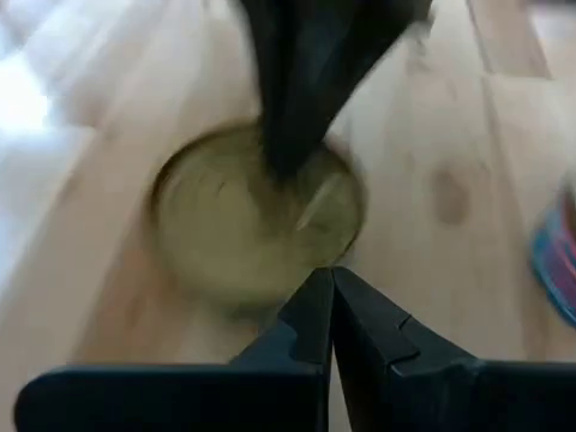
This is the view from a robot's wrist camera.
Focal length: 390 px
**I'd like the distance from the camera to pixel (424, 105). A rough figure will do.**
0.23 meters, roughly.

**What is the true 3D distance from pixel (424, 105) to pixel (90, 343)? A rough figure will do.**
It comes to 0.21 meters.

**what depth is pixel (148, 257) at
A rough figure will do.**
It's 0.18 meters away.

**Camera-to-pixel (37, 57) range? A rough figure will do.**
It's 0.27 meters away.

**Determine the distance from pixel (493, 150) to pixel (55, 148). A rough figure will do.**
Around 0.24 meters, point to point.

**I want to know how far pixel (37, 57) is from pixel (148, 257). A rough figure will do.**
Around 0.19 meters, point to point.

